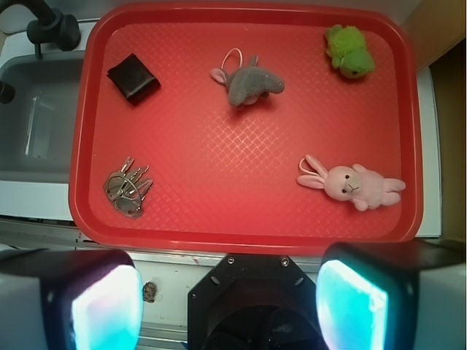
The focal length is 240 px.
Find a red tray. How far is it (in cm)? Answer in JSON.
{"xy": [241, 219], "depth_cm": 28.4}
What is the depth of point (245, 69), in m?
0.252
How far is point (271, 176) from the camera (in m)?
0.288
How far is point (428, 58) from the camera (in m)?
0.267
